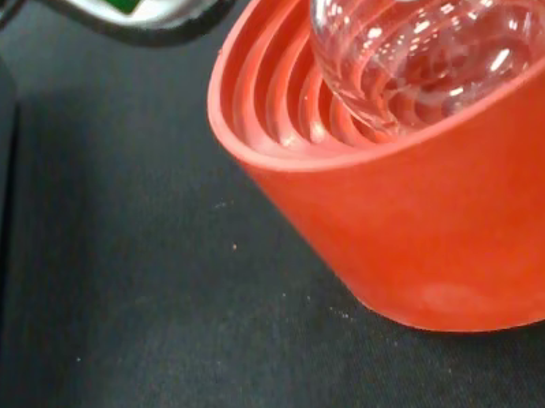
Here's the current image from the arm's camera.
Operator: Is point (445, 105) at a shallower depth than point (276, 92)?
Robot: Yes.
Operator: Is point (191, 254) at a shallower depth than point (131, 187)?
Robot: Yes.
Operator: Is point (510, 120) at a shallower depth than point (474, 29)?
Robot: Yes.
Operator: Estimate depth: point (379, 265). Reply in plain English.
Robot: Its depth is about 15.3 centimetres.
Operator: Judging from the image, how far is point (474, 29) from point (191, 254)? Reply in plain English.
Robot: Looks like 10.8 centimetres.
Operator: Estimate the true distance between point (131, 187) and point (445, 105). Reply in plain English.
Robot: They're about 13.7 centimetres apart.
